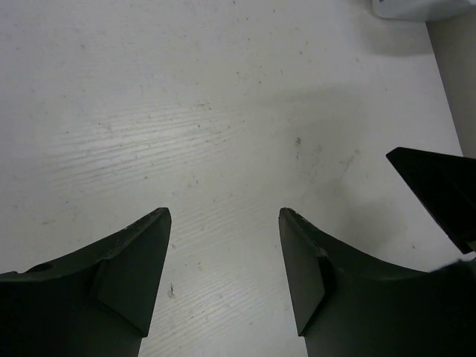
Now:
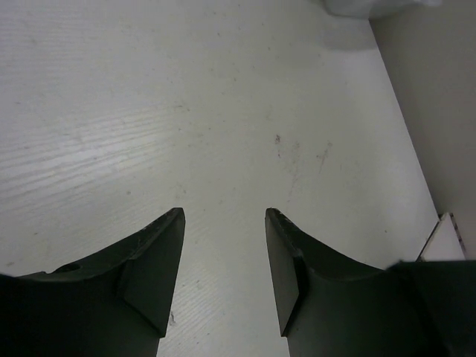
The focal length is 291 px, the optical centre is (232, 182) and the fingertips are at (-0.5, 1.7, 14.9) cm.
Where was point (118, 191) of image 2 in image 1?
[137, 174]
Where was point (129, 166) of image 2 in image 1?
[149, 154]
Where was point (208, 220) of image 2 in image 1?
[216, 210]
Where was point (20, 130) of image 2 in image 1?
[64, 118]
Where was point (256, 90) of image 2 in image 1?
[281, 93]
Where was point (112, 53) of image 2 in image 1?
[146, 56]
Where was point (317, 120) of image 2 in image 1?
[346, 126]
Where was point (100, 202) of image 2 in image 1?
[121, 183]
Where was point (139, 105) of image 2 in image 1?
[164, 102]
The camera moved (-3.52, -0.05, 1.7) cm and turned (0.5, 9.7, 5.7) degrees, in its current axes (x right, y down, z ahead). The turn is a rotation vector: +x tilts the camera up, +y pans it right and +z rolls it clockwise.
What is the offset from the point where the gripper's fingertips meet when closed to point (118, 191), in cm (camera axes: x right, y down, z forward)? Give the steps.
Match in image 1: (137, 174)
Lens distortion: small
With the camera's turn undone = (137, 174) rotated by (-0.5, -9.7, -5.7) degrees = (79, 189)
Shift in x = 79 − 118 = -39 px
Pixels from centre = 79 − 232 = -153 px
Depth = (focal length × move right − pixels from centre × move ahead) / shift = (291 × (-3.52) − (-153) × 1.7) / (-39) = (-1024.32 − (-260.1)) / (-39) = -764.22 / (-39) = 19.6 cm
Right of the camera = (x − centre x) × depth / focal length = (118 − 232) × 19.6 / 291 = -7.7 cm
Down from the camera = (y − centre y) × depth / focal length = (191 − 182) × 19.6 / 291 = 0.6 cm
Offset = (right, down, depth) − fingertips = (-7.7, 0.6, 19.6) − (-0.5, 1.7, 14.9) = (-7.2, -1.1, 4.7) cm
Between the fingers? no
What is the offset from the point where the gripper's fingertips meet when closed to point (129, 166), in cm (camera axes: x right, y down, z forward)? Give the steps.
Match in image 1: (149, 154)
Lens distortion: small
With the camera's turn undone = (149, 154) rotated by (-0.5, -9.7, -5.7) degrees = (90, 166)
Shift in x = 90 − 129 = -39 px
Pixels from centre = 90 − 232 = -142 px
Depth = (focal length × move right − pixels from centre × move ahead) / shift = (291 × (-3.52) − (-142) × 1.7) / (-39) = (-1024.32 − (-241.4)) / (-39) = -782.92 / (-39) = 20.1 cm
Right of the camera = (x − centre x) × depth / focal length = (129 − 232) × 20.1 / 291 = -7.1 cm
Down from the camera = (y − centre y) × depth / focal length = (166 − 182) × 20.1 / 291 = -1.1 cm
Offset = (right, down, depth) − fingertips = (-7.1, -1.1, 20.1) − (-0.5, 1.7, 14.9) = (-6.6, -2.8, 5.2) cm
Between the fingers? no
